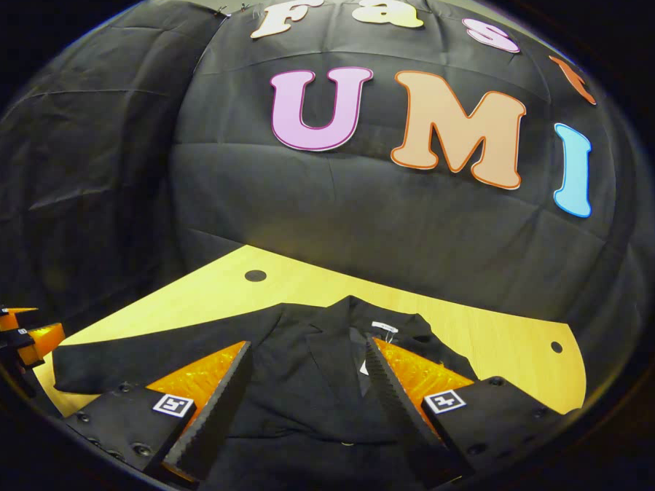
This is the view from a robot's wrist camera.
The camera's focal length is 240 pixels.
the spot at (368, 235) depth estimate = 63.9 cm
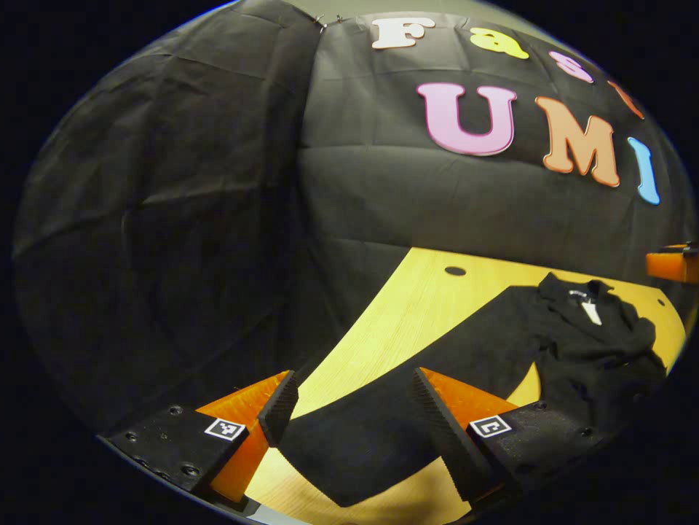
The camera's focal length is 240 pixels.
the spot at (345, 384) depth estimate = 21.9 cm
